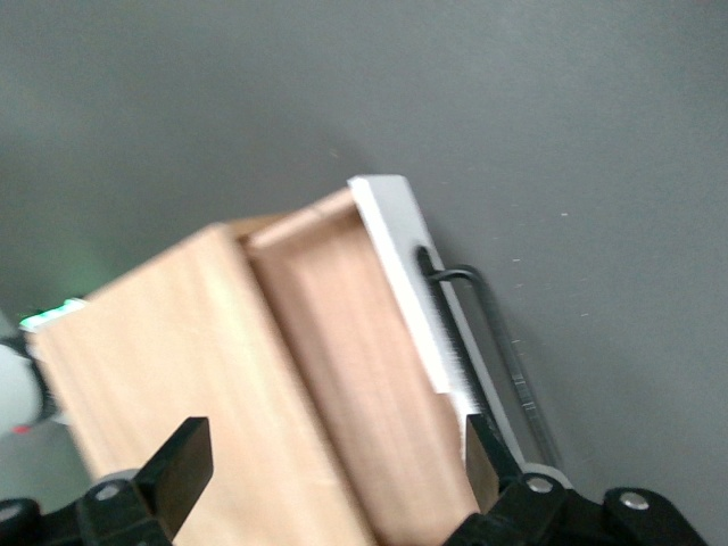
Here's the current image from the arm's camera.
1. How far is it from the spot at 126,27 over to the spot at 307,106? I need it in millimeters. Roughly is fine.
278 mm
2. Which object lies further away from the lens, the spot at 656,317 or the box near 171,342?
the spot at 656,317
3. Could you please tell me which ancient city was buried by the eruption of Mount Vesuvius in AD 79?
Pompeii, along with nearby Herculaneum.
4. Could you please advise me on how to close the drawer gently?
Push its front panel slowly and evenly.
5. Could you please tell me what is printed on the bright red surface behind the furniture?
The surface is actually grey, with no visible print.
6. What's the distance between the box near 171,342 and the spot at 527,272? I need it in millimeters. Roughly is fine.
321 mm
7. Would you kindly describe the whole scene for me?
A small wooden cabinet with a partly open drawer stands against a plain grey surface, seen at a tilt. The drawer has a pale front panel with a dark handle, and two black gripper fingers reach in from the bottom of the view. Part of a white and black object with a green glow is visible at the left edge.
